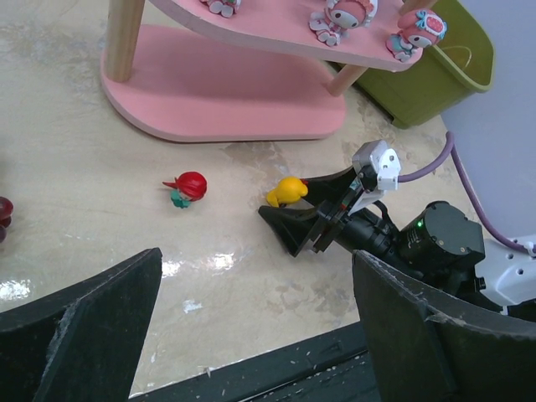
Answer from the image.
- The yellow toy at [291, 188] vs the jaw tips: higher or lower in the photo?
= Higher.
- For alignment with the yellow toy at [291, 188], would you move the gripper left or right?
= right
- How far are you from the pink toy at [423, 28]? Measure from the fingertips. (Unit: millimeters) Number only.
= 340
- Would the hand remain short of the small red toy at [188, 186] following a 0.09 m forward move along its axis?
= Yes.
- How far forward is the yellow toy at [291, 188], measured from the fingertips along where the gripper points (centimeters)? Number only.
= 21.3
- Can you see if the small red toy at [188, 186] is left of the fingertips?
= Yes.
